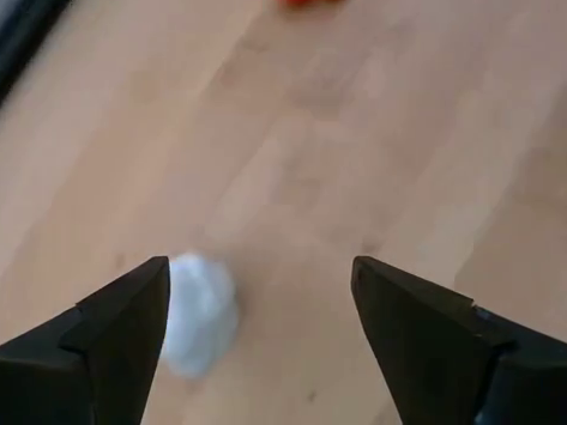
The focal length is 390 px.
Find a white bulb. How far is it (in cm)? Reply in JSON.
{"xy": [198, 311], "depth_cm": 18.7}
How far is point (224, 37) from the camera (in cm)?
25.2
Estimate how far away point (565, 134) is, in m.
0.231
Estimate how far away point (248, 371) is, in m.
0.228
